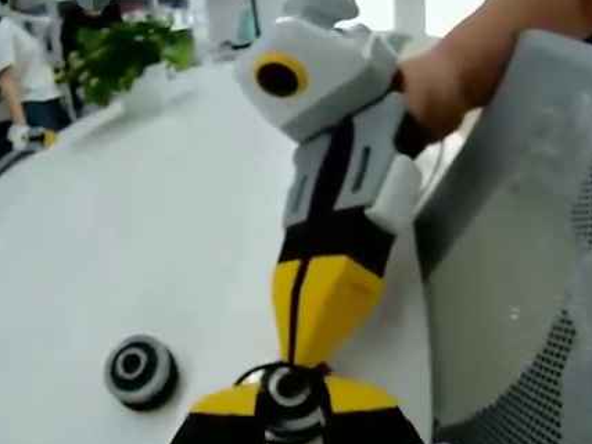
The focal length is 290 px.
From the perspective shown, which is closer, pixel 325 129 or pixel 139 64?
pixel 325 129

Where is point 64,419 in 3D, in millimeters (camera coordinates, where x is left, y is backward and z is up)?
(144, -109, -119)

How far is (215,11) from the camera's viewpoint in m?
4.11

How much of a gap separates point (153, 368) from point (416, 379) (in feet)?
0.46

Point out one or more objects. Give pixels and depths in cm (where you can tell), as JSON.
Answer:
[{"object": "clamped wheel", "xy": [289, 391], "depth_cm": 11.5}, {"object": "thin black rubber ring", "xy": [264, 371]}]

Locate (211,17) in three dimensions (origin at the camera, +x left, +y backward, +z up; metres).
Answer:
(1.440, -4.167, 3.669)

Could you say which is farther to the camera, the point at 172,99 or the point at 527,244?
the point at 172,99

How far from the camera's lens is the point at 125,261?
8.78 inches

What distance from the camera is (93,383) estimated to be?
0.13 metres

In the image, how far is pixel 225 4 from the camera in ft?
13.22

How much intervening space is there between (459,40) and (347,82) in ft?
0.39

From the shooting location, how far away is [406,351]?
0.480ft

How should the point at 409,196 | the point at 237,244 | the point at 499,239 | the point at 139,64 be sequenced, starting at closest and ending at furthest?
the point at 409,196 → the point at 499,239 → the point at 237,244 → the point at 139,64

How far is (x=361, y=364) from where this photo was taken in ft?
0.47

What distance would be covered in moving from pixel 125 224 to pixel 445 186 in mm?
305

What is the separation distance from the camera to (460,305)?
19.1cm

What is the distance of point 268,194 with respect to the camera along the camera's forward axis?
28.4cm

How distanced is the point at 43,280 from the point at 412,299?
328 millimetres
